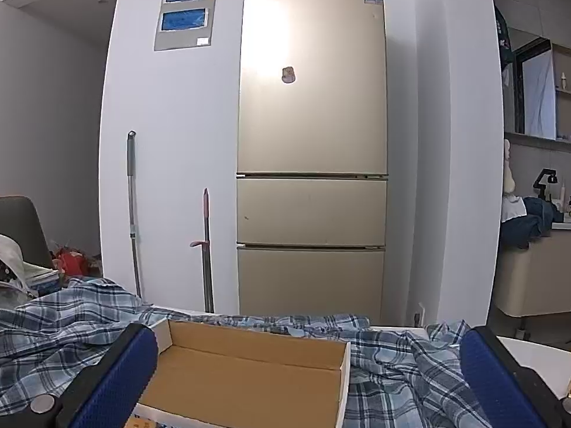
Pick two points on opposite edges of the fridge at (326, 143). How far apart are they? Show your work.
Real span ≈ 50.7 cm
Edges: (238, 141), (386, 145)
Span in the image = √((386 − 238)² + (145 − 141)²) = 148 px
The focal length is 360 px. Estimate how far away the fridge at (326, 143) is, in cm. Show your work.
Depth = focal length × real span ÷ span in the image = 360 × 50.7 ÷ 148 = 123.3 cm
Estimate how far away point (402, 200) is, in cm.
173.1
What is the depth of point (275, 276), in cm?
126.1
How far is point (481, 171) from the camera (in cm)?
126.1
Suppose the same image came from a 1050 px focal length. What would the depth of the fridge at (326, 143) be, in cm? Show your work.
Depth = focal length × real span ÷ span in the image = 1050 × 50.7 ÷ 148 = 359.7 cm
